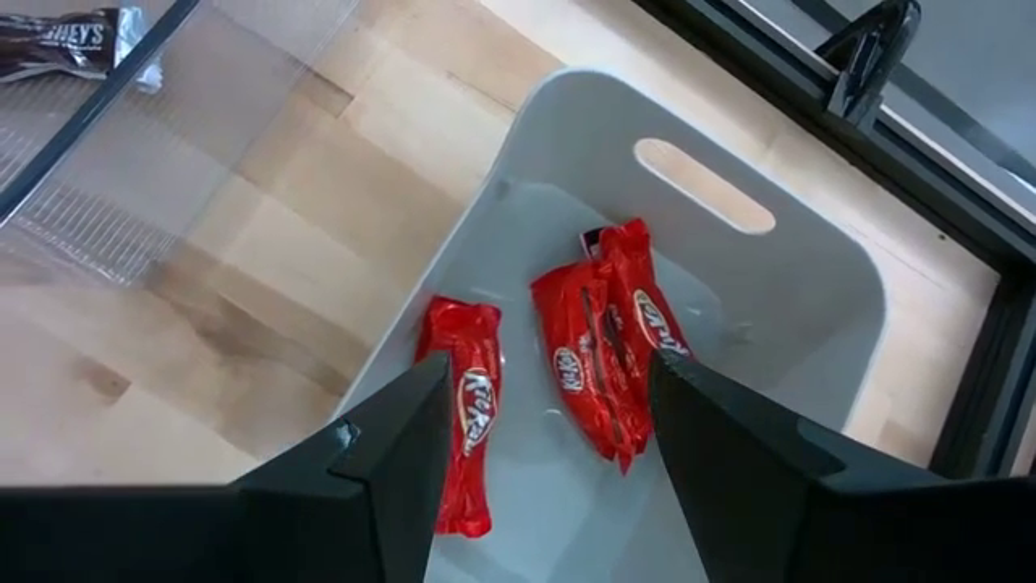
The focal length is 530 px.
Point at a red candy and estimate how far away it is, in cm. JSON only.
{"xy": [462, 324], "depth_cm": 20.2}
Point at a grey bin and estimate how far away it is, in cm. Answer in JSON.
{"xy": [774, 293], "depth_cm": 20.4}
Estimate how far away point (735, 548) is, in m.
0.075
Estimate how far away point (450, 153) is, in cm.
23.6
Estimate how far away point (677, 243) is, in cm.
22.5
